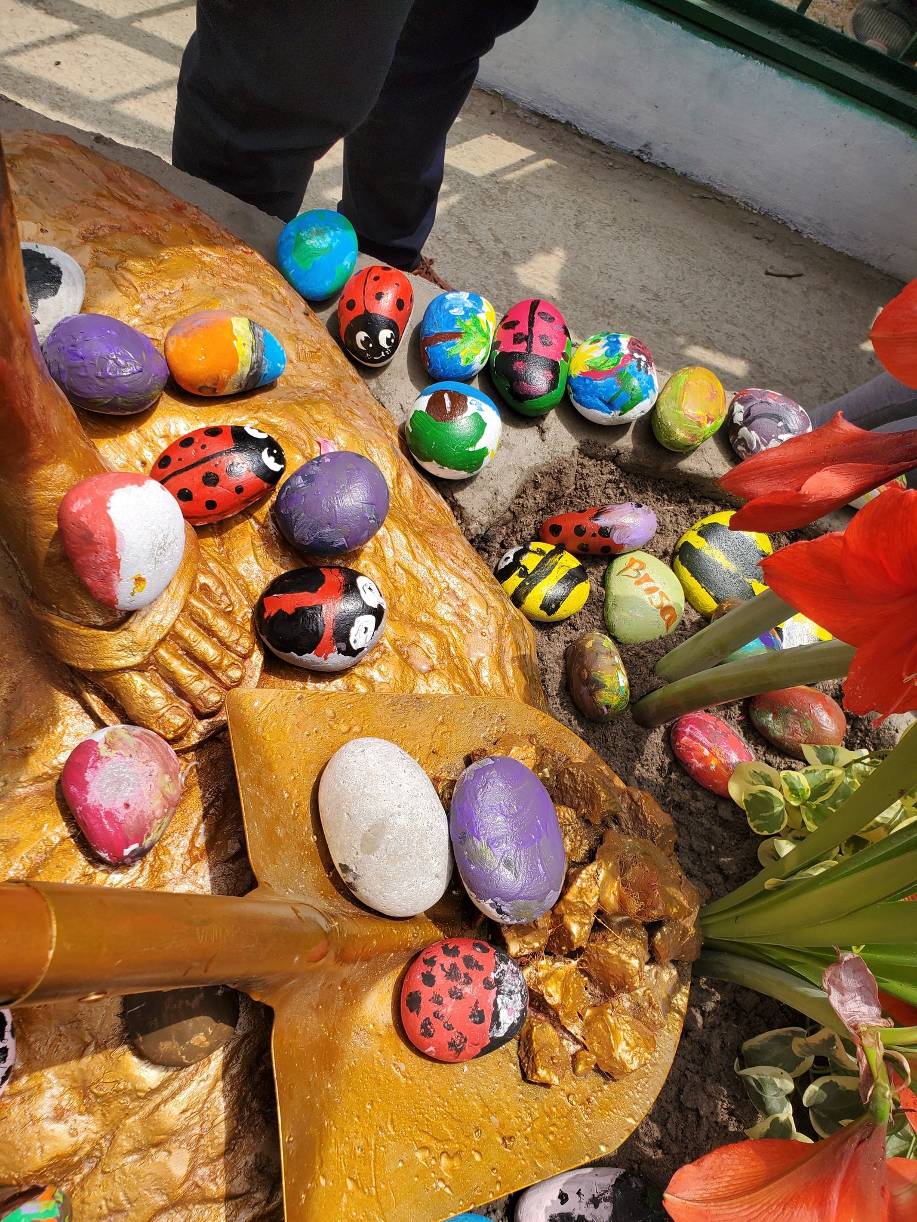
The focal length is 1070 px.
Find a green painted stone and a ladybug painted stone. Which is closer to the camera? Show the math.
Green painted stone: pixel (642, 599), depth ≈ 102.7 cm
Ladybug painted stone: pixel (219, 471), depth ≈ 74.9 cm
Depths: 74.9 < 102.7
Closer: ladybug painted stone
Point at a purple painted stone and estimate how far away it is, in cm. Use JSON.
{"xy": [506, 840], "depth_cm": 65.5}
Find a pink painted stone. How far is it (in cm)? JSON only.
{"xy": [122, 791], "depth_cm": 64.8}
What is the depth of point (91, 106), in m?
1.485
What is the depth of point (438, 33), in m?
1.037
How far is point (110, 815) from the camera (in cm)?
64.4
